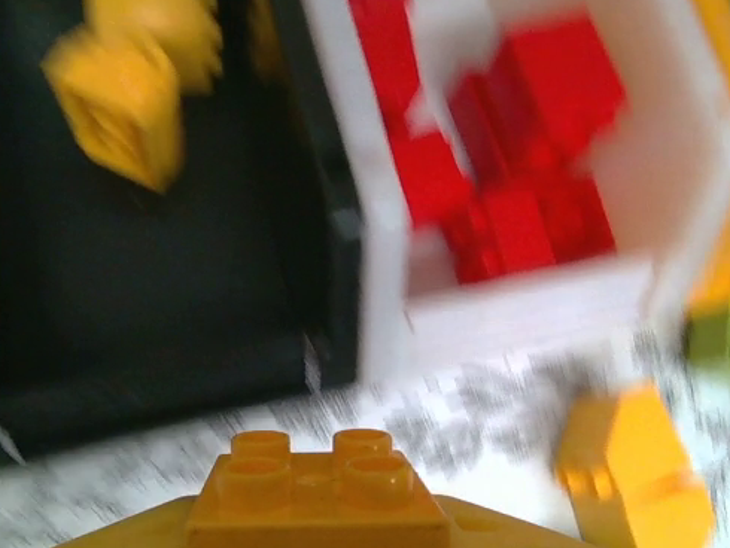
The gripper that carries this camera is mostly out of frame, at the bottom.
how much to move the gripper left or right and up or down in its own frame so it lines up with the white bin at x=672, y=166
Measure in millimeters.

116 mm right / 34 mm up

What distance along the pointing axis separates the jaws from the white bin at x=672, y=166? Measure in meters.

0.117 m

